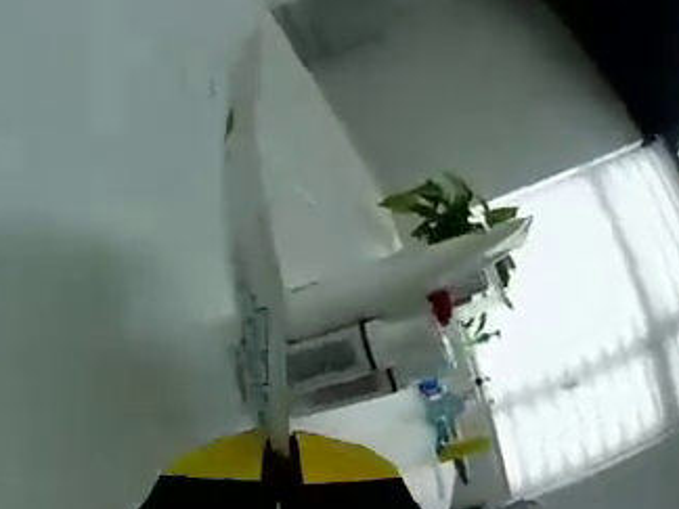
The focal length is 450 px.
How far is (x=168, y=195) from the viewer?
0.251 m

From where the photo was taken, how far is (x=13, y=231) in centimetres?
13.0

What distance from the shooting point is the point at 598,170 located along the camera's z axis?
2.398m

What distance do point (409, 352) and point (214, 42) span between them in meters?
0.395

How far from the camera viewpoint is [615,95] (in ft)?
7.967

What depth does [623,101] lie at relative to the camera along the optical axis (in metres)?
2.402

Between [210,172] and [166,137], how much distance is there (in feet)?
0.182

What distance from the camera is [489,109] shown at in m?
2.628

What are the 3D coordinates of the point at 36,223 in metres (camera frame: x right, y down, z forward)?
(-0.117, -0.011, 0.143)

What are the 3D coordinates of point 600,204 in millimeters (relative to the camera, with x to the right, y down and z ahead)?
(1606, -276, 2355)

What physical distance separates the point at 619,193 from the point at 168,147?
279.1cm

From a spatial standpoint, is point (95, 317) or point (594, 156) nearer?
point (95, 317)

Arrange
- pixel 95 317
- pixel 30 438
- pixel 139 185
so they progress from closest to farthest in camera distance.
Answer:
pixel 30 438 → pixel 95 317 → pixel 139 185

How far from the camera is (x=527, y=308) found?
234.8cm

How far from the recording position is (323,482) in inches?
3.39

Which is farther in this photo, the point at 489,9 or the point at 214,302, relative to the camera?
the point at 489,9

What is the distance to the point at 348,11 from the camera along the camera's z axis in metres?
3.050

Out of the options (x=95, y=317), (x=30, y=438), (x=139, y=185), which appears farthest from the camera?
(x=139, y=185)

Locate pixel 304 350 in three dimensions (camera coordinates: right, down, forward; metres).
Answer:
(-0.018, 0.052, 0.235)

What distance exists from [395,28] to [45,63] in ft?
10.542

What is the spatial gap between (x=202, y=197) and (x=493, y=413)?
237.4cm

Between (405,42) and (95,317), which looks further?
(405,42)

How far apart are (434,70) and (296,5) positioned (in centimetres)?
130.2
